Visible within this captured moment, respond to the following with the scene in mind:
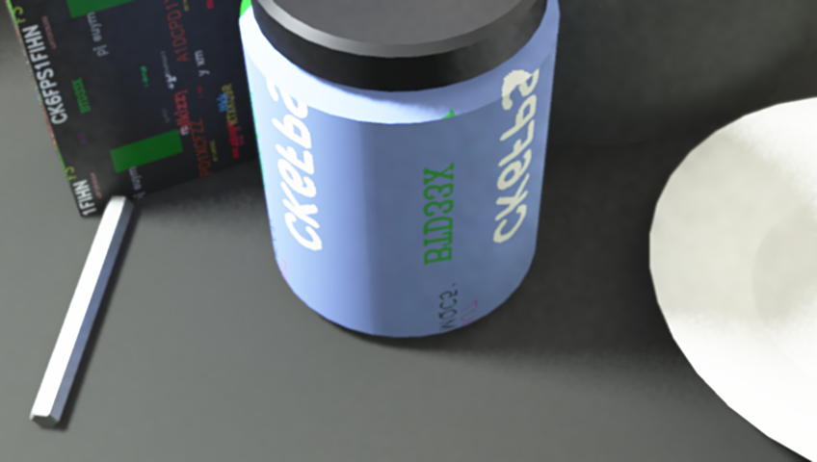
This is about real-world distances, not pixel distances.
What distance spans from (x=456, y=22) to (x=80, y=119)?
0.454 feet

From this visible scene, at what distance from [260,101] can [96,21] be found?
6.3 cm

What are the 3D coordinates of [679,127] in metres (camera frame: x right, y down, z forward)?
(0.091, -0.035, 0.422)

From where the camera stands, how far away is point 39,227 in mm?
402

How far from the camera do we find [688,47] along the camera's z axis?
0.39 meters

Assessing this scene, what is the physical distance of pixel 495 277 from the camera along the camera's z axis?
360 mm

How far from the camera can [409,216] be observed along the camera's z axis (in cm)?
32.4

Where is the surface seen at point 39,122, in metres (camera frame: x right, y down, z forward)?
(-0.127, -0.037, 0.432)

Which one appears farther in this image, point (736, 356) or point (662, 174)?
point (662, 174)

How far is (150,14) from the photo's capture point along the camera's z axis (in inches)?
14.09

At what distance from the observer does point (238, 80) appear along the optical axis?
390 mm

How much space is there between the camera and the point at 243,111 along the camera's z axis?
0.40 metres

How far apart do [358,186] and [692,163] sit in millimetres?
128

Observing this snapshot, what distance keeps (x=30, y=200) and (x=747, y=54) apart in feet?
0.78

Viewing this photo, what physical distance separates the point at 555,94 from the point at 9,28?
0.674ft

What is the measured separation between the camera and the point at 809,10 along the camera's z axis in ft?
1.36

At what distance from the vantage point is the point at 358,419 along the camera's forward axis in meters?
0.36

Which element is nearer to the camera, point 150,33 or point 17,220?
point 150,33

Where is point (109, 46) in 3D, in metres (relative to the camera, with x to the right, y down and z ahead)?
(-0.086, -0.053, 0.360)

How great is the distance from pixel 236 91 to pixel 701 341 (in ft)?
0.53
